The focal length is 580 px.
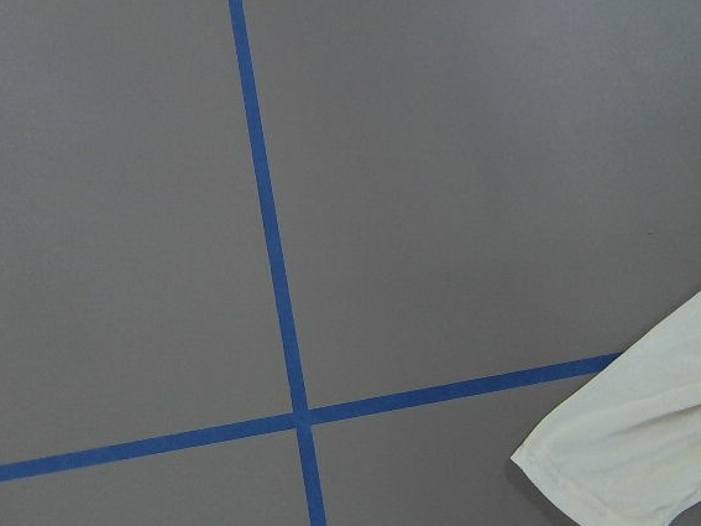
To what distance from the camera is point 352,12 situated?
428mm

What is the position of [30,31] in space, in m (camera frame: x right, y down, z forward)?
(-0.238, -0.172, 0.418)

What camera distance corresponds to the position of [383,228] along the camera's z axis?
39.8 centimetres

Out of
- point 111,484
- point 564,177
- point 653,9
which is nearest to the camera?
point 111,484

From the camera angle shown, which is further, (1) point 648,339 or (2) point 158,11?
(2) point 158,11

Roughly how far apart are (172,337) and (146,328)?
0.73 inches

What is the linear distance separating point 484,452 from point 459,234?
0.471 feet

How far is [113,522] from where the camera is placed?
359 millimetres

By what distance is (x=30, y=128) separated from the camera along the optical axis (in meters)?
0.404

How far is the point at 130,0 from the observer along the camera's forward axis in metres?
0.425

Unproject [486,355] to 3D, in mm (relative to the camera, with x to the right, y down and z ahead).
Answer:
(90, 61, 384)

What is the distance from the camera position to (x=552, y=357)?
38.5 cm

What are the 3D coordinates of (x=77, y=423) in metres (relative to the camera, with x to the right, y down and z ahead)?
(-0.177, 0.104, 0.368)

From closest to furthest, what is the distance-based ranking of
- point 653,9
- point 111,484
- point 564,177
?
point 111,484
point 564,177
point 653,9

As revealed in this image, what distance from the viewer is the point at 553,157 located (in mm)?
411

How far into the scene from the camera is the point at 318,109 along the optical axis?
1.355ft

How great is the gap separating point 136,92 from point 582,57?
1.074ft

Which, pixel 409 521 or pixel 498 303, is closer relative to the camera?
pixel 409 521

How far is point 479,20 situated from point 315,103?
0.454 feet

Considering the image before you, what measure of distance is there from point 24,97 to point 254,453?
301 mm

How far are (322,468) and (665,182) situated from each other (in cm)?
30.7

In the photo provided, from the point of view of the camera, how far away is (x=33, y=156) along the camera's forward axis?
15.76 inches

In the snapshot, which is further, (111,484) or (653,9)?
(653,9)
